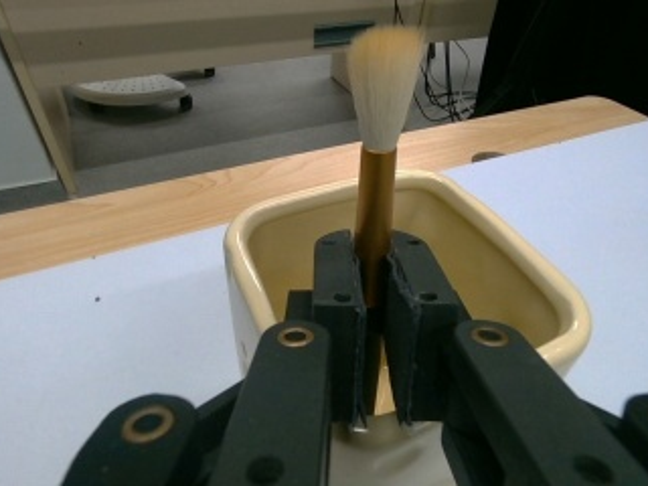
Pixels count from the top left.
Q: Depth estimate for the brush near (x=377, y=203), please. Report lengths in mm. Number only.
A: 94
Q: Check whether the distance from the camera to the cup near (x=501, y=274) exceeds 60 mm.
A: yes
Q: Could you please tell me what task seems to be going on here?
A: The gripper seems to be putting a brush into a container or taking it out.
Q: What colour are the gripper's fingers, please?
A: Black
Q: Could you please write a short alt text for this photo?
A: A black robotic gripper holds a soft-bristled brush upright at a cream square container on a table.
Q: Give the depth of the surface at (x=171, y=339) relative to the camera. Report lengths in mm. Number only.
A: 228
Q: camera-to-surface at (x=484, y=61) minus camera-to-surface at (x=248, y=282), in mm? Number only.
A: 1276
